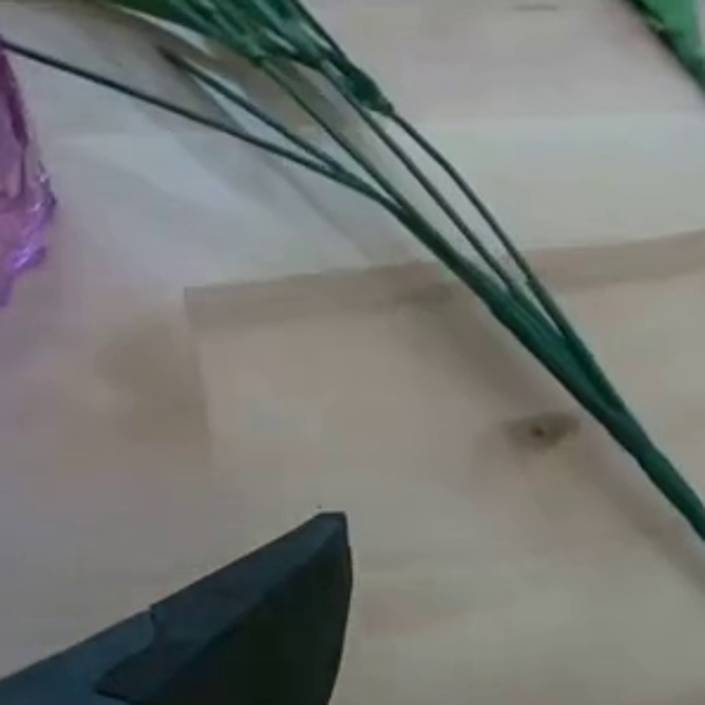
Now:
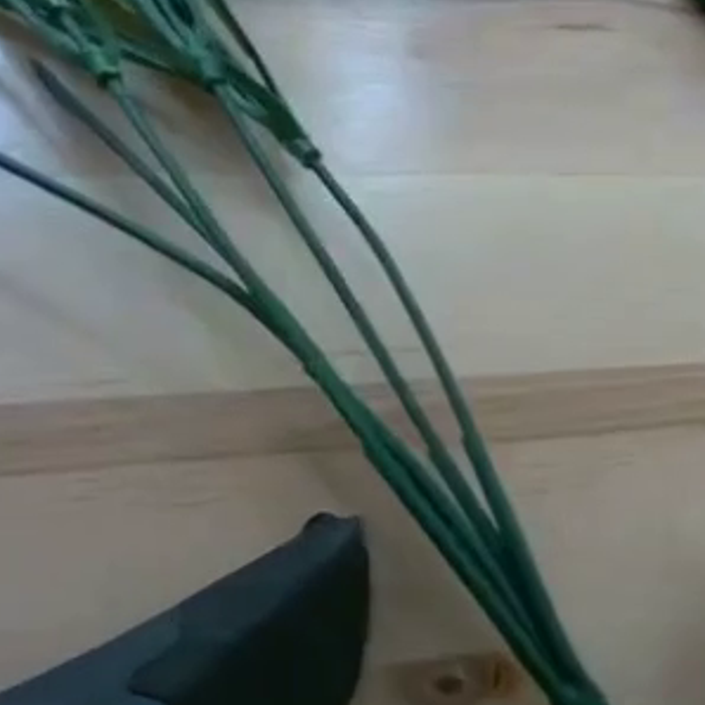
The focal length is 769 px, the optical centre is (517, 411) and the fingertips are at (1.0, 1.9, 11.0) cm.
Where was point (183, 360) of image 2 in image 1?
[328, 249]
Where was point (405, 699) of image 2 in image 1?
[513, 439]
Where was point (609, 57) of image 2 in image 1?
[556, 30]
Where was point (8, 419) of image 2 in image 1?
[220, 297]
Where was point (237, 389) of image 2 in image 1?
[370, 265]
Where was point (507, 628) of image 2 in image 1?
[583, 398]
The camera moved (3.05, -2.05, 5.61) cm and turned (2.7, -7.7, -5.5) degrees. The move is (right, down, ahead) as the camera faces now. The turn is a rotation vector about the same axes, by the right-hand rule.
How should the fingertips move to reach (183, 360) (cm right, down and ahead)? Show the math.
Same point in image 1: (328, 249)
Lens distortion: small
Corrected for the turn = (328, 249) rotated by (-2.7, 7.7, 5.5) degrees = (450, 278)
Disparity in x = 450 - 183 = 267 px
Pixels from centre = 450 - 517 = -67 px
Depth = (focal length · move right - pixels from centre · move ahead) / disparity = (769 · 3.05 - (-67) · 5.61) / 267 = (2345.45 - (-375.87)) / 267 = 2721.32 / 267 = 10.2 cm
Right of the camera = (x - centre x) · depth / focal length = (183 - 517) · 10.2 / 769 = -4.4 cm
Down from the camera = (y - centre y) · depth / focal length = (360 - 411) · 10.2 / 769 = -0.7 cm
Offset = (right, down, depth) - fingertips = (-4.4, -0.7, 10.2) - (1.0, 1.9, 11.0) = (-5.4, -2.6, -0.8) cm
Between the fingers? no
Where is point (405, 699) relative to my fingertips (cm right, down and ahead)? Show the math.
Same point in image 1: (513, 439)
Lens distortion: small
Corrected for the turn = (513, 439) rotated by (-2.7, 7.7, 5.5) degrees = (612, 480)
Disparity in y = 480 - 699 = -219 px
Pixels from centre = 480 - 411 = 69 px
Depth = (focal length · move down - pixels from centre · move ahead) / disparity = (769 · (-2.05) - 69 · 5.61) / (-219) = (-1576.45 - 387.09) / (-219) = -1963.54 / (-219) = 9.0 cm
Right of the camera = (x - centre x) · depth / focal length = (405 - 517) · 9.0 / 769 = -1.3 cm
Down from the camera = (y - centre y) · depth / focal length = (699 - 411) · 9.0 / 769 = 3.4 cm
Offset = (right, down, depth) - fingertips = (-1.3, 3.4, 9.0) - (1.0, 1.9, 11.0) = (-2.3, 1.5, -2.0) cm
Between the fingers? maybe
